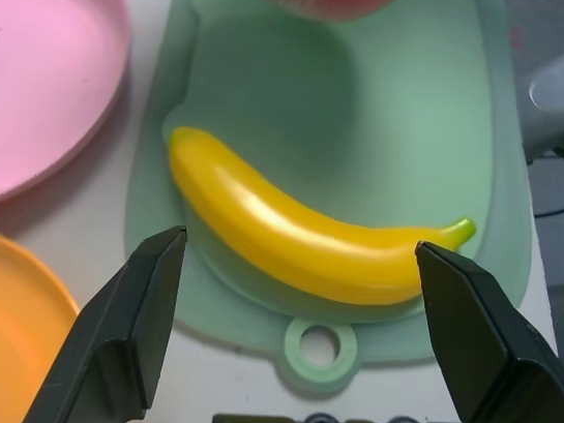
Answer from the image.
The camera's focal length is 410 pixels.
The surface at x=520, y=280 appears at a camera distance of 21.2 centimetres.
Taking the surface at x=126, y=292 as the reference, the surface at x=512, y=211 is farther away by 13.7 centimetres.
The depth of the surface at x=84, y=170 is 23.1 centimetres.
